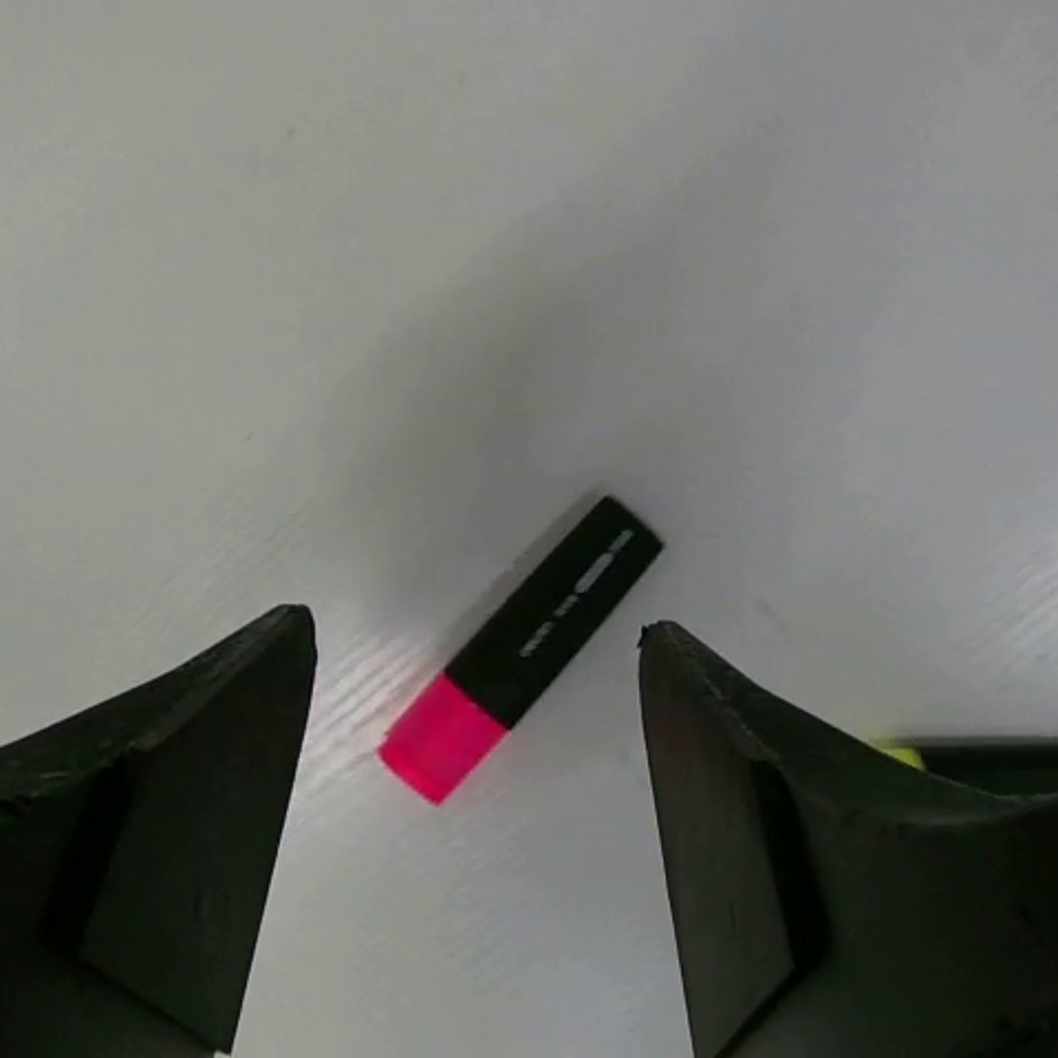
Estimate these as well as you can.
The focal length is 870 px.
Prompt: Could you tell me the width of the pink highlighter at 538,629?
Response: roughly 26 mm

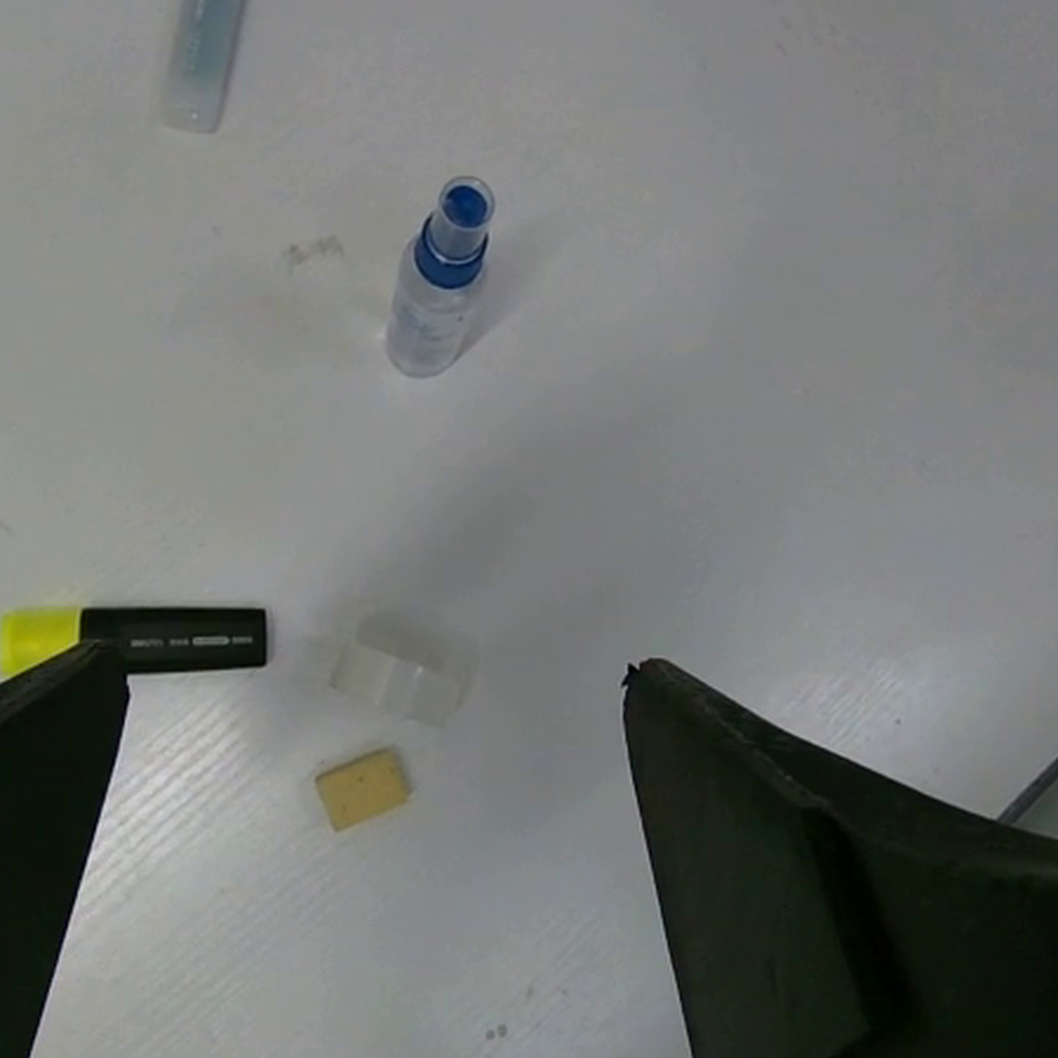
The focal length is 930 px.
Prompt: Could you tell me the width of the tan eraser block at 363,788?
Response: roughly 24 mm

